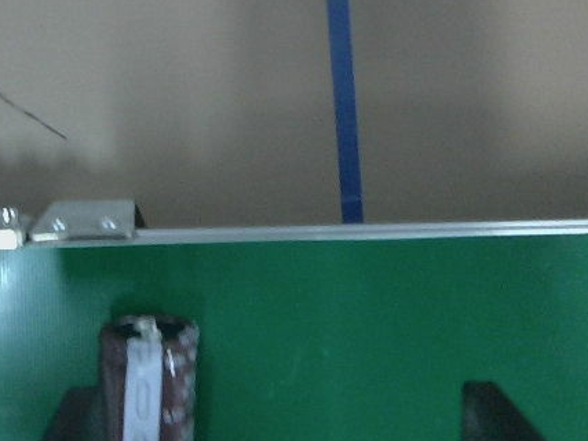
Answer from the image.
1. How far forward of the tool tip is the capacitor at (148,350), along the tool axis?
It's 4.5cm.
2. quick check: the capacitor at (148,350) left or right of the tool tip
Pretty sure it's left.
